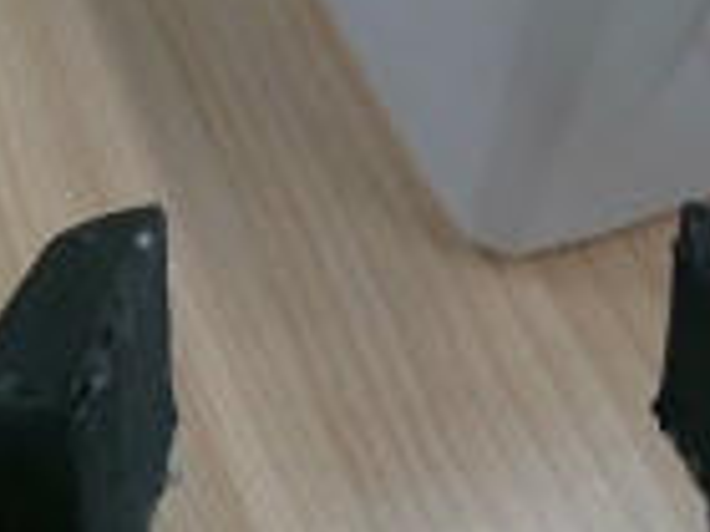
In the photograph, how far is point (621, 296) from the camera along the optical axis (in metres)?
0.23

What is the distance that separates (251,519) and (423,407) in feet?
0.13

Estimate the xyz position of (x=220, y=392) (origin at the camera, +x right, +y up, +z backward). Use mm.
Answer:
(-27, -25, -218)

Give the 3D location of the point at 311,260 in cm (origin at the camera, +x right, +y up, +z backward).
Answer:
(-0.9, 0.1, -23.5)

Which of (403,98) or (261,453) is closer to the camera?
(261,453)

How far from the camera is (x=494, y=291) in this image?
0.23 meters

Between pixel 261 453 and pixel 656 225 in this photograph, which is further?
pixel 656 225

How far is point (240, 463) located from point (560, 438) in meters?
0.06

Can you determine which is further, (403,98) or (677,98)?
(403,98)

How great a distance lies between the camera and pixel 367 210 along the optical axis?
24.2 centimetres

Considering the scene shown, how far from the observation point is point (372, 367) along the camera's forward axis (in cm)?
22.3

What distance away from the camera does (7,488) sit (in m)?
0.07

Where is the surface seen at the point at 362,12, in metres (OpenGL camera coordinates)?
(0.002, 0.057, -0.246)

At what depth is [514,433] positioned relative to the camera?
21.8 centimetres

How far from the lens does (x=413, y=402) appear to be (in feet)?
0.72

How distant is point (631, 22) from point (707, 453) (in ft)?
0.29

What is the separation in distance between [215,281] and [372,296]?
0.03m

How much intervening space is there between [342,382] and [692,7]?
9.8 cm

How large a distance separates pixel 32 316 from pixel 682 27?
124 millimetres

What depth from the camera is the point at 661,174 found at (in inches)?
8.68

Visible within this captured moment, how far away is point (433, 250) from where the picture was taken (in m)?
0.24
